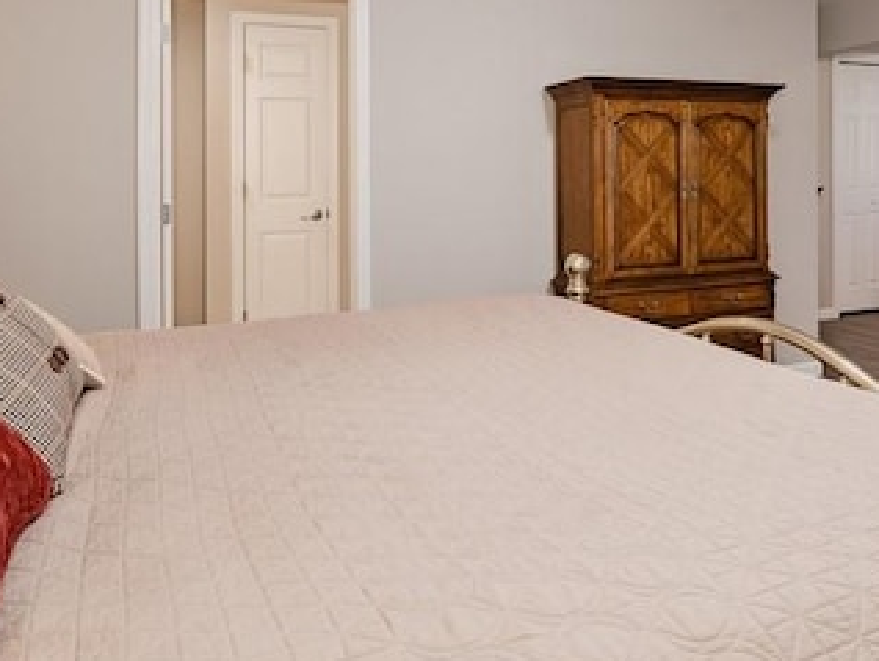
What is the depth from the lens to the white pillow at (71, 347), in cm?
172.4
